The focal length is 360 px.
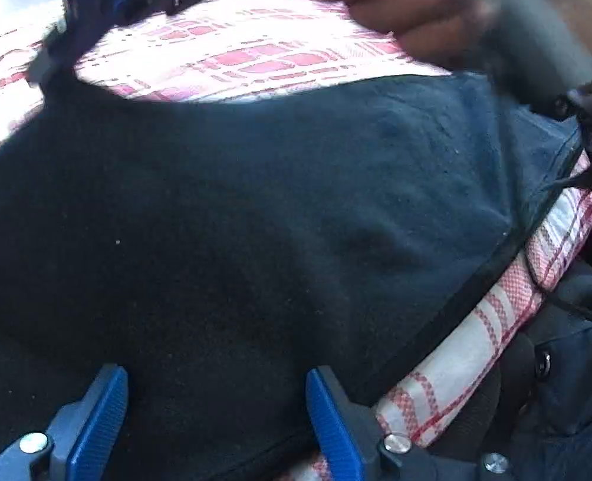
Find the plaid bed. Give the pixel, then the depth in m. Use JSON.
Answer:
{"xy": [227, 55], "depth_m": 0.295}

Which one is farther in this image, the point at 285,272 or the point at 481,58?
the point at 285,272

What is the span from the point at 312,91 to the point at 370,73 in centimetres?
10.4

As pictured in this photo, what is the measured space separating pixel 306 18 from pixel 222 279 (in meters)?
0.466

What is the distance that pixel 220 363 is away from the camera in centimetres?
11.0

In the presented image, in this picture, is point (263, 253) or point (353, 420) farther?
point (263, 253)

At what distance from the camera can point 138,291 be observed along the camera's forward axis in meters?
0.117

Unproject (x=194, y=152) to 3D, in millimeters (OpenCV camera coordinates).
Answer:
(-46, -42, 160)

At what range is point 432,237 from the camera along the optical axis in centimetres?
16.7

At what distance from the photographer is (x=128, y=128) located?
15.3 cm

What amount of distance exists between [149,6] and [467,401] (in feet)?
0.689

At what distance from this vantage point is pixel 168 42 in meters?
0.327

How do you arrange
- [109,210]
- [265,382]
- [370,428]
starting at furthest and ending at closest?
[109,210] > [265,382] > [370,428]

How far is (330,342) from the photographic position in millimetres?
124

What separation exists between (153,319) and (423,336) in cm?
10.4

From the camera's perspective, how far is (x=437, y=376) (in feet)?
0.432

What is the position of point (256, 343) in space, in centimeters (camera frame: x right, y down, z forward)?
(-1.3, 3.4, 11.6)
